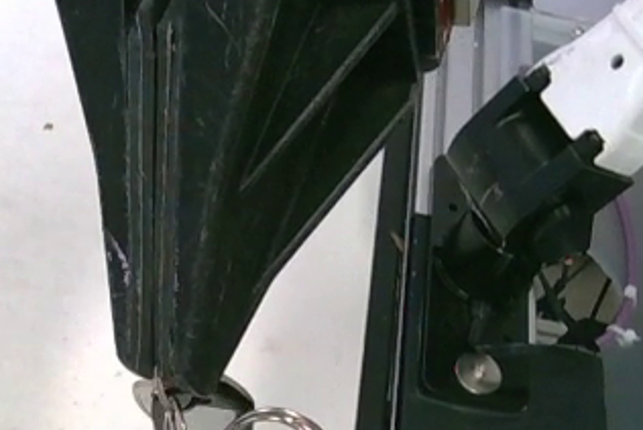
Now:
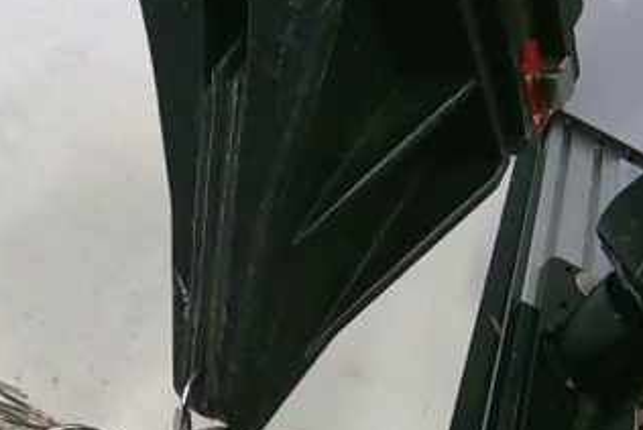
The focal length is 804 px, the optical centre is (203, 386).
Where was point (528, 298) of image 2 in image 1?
[421, 207]
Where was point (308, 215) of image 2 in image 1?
moved
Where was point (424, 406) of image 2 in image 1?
[336, 356]
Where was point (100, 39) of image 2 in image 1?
out of view
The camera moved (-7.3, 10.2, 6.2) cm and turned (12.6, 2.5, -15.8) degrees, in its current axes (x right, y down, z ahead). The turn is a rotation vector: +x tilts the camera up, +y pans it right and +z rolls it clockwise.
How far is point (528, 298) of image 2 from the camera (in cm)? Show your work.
Match in image 1: (421, 207)
Lens distortion: small
Corrected for the turn = (421, 207) rotated by (-12.6, -2.5, 15.8) degrees = (396, 445)
Parallax in y = 445 - 298 = 147 px
Pixels from centre = 445 - 386 = 59 px
Depth = (focal length · move down - pixels from centre · move ahead) / parallax = (804 · 10.2 - 59 · 6.2) / 147 = (8200.8 - 365.8) / 147 = 7835 / 147 = 53.3 cm
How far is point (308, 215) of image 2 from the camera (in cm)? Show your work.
Match in image 1: it moved, so can't triangulate
Depth by eye ≈ 14.4 cm
